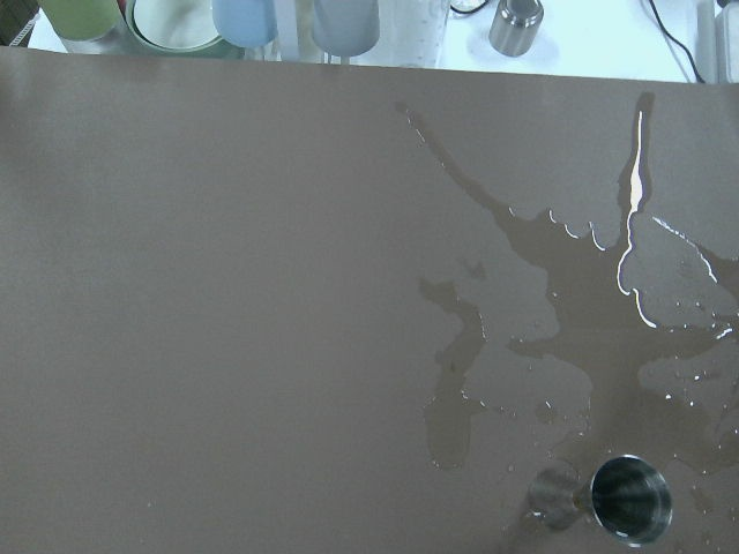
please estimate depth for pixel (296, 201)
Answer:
It's about 48.9 cm away.
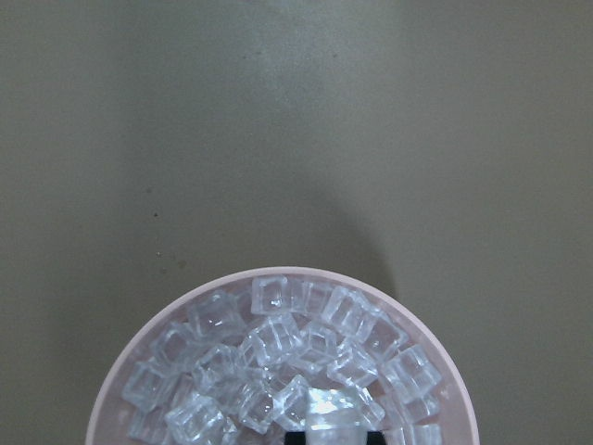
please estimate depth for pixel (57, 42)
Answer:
It's about 30.3 cm away.
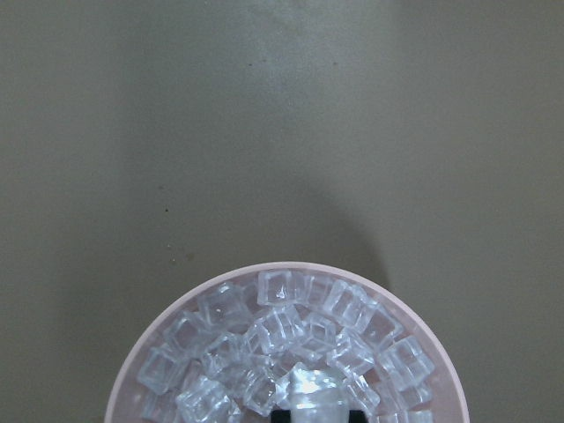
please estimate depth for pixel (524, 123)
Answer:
It's about 31.9 cm away.
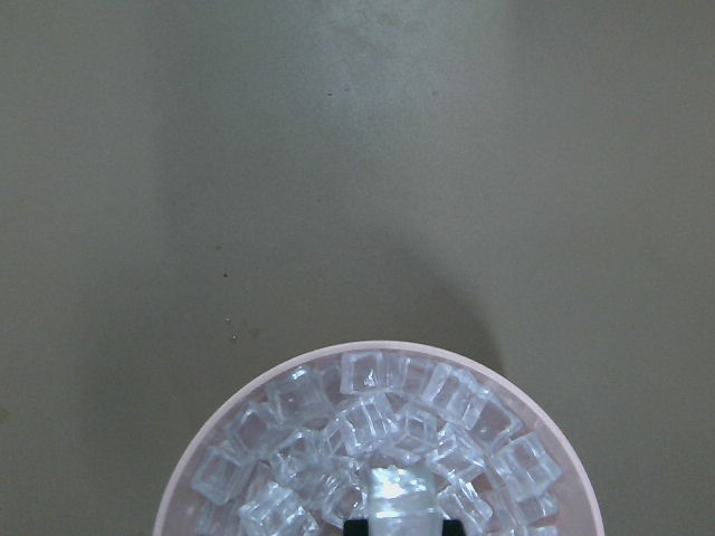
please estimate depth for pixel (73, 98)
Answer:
It's about 31.8 cm away.
